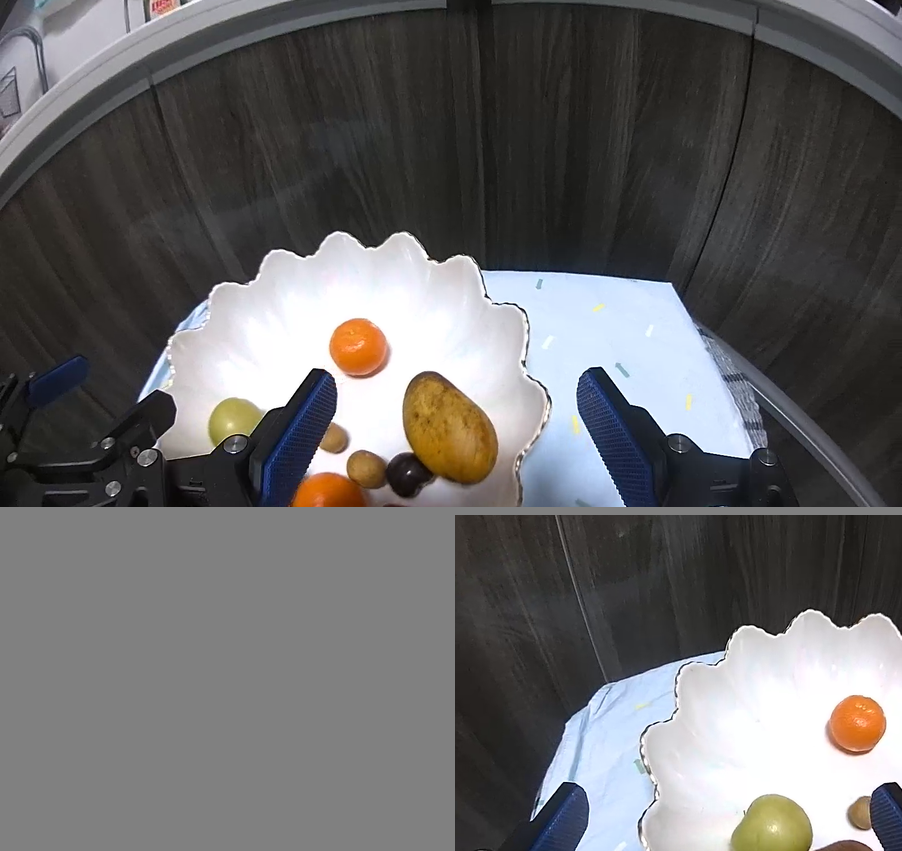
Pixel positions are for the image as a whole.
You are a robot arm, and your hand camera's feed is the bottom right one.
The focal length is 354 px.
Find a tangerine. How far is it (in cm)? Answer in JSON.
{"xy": [857, 723], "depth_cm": 24.8}
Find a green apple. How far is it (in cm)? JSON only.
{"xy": [771, 833], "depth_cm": 18.2}
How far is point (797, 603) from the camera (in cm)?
57.1
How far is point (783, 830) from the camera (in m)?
0.183
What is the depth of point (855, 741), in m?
0.251
